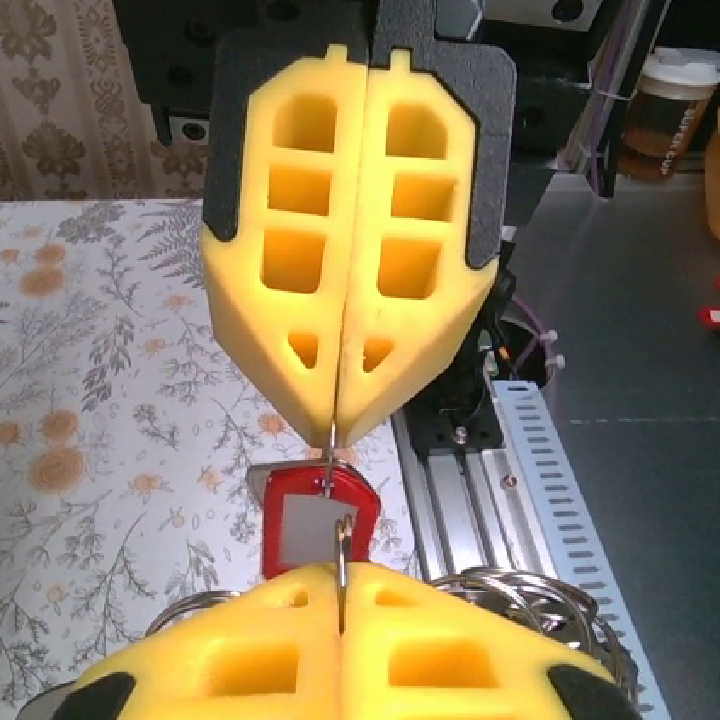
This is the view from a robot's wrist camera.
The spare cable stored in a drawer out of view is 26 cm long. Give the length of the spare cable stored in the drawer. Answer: 26 cm
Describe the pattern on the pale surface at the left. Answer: It has a botanical print of grey leafy sprigs and orange flowers.
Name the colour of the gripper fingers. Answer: Yellow
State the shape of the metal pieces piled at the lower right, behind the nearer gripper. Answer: Round rings
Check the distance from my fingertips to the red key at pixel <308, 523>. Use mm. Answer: The fingertips are 22 millimetres from the red key at pixel <308, 523>.
